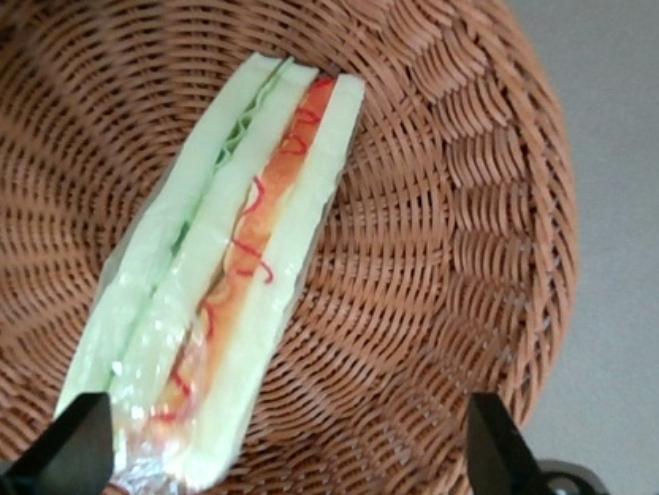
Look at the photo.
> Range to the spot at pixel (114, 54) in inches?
9.7 inches
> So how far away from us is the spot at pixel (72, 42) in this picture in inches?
9.7 inches
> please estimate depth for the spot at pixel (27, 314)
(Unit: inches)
11.0 inches
